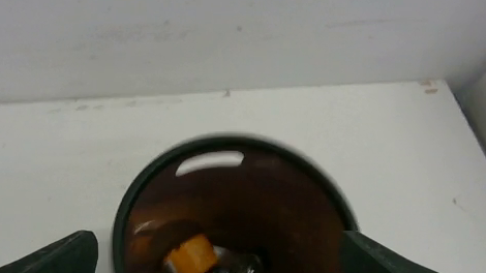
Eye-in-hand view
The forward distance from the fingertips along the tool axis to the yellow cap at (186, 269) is 14.5 centimetres.
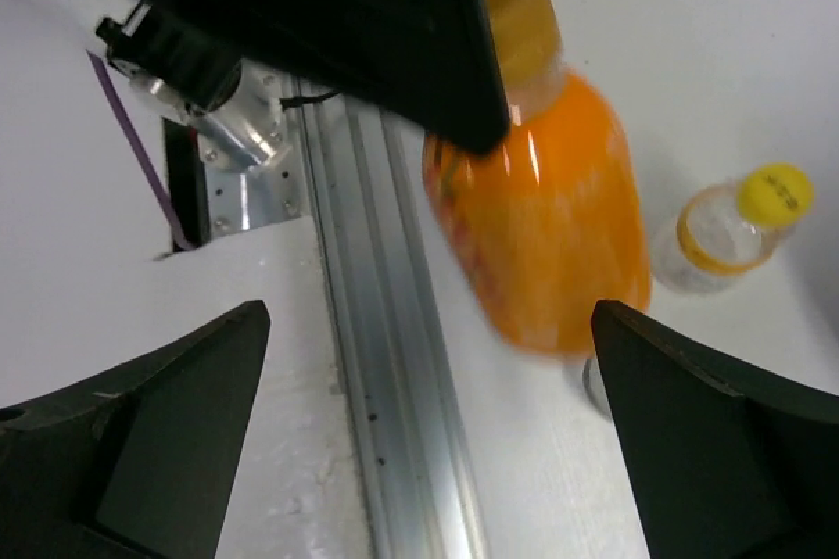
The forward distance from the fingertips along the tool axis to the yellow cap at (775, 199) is 10.9 centimetres.
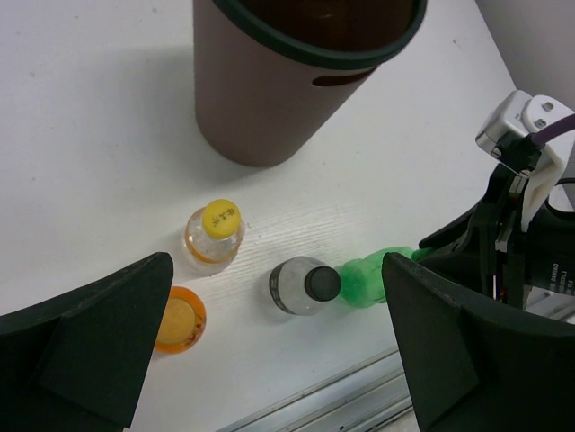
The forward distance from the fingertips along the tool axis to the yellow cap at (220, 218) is 10.3 centimetres.
